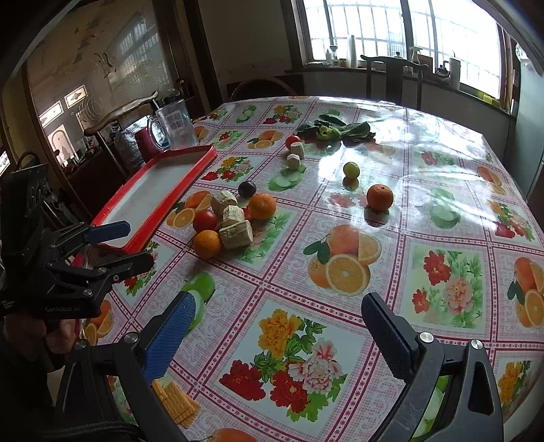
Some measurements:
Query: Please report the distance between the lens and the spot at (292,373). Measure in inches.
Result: About 5.8 inches from the camera.
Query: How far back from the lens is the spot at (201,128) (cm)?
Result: Depth: 54.8 centimeters.
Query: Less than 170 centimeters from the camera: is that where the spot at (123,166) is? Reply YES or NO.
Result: YES
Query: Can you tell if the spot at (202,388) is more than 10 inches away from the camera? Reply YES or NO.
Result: NO
